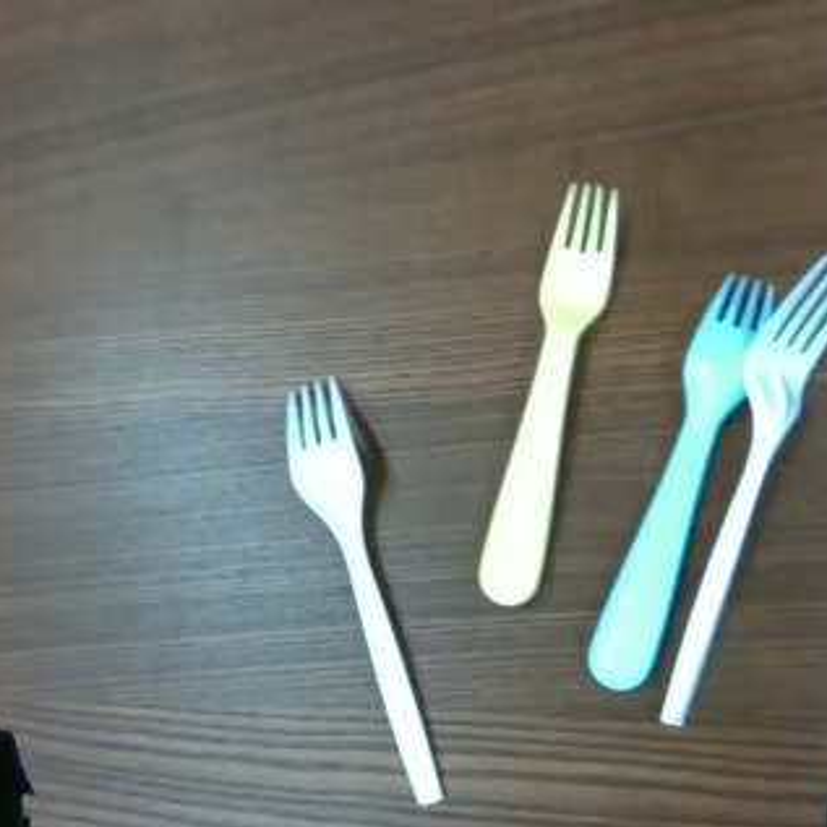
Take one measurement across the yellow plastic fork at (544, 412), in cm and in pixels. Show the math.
Actual size: about 16.5 cm
Edge pixels: (499, 603), (599, 187)
Apparent size = sqrt((599 - 499)^2 + (603 - 187)^2) = 428 px
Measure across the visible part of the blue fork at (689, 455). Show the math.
Actual size: about 15.7 cm
Edge pixels: (612, 686), (748, 280)
Apparent size = sqrt((748 - 612)^2 + (686 - 280)^2) = 428 px
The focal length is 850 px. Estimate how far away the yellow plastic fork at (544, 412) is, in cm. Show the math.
Depth = focal length * actual size / apparent size = 850 * 16.5 / 428 = 32.8 cm
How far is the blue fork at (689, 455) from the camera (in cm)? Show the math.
Depth = focal length * actual size / apparent size = 850 * 15.7 / 428 = 31.2 cm
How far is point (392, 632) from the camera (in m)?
0.32
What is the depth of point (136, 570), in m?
0.35
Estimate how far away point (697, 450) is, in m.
0.30
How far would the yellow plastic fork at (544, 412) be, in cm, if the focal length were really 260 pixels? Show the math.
Depth = focal length * actual size / apparent size = 260 * 16.5 / 428 = 10.0 cm
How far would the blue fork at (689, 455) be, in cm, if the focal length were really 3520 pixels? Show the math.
Depth = focal length * actual size / apparent size = 3520 * 15.7 / 428 = 129.1 cm
